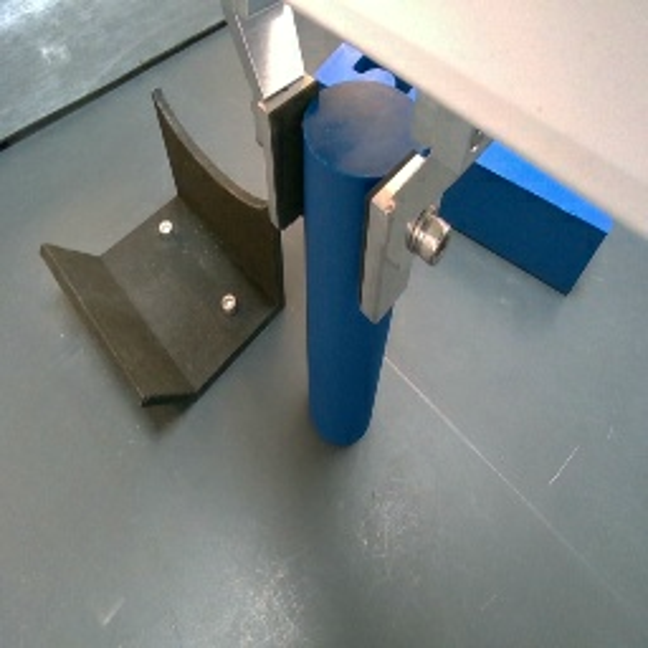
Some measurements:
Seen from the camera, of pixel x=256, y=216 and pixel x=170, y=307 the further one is pixel x=170, y=307.
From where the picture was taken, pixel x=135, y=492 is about 22.3 cm away.
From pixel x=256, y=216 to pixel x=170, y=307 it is 8.4 cm.
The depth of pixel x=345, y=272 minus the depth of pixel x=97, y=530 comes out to -7.2 cm.
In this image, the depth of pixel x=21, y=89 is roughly 35.3 cm.
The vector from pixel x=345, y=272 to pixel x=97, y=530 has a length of 17.9 cm.
